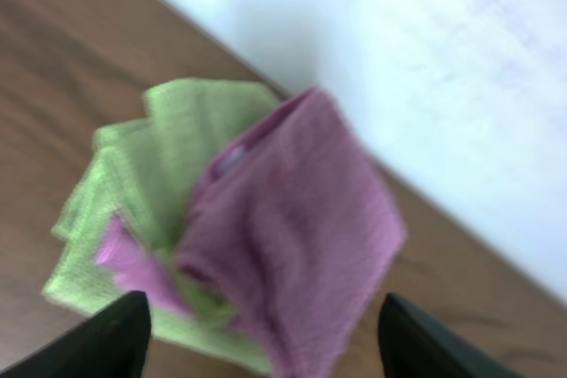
<question>Which side edge of the frame is the green cloth near (193, 121) closest to: right or left?</question>
<answer>Left</answer>
<question>Compared with the spot now at the image centre, does the green cloth near (193, 121) slip out of the picture earlier or later when the camera turns left?</question>
<answer>Later</answer>
<question>To move the purple fabric near (132, 262) farther from the middle of the picture, which way would it have to go, left or right?</question>
<answer>Left</answer>
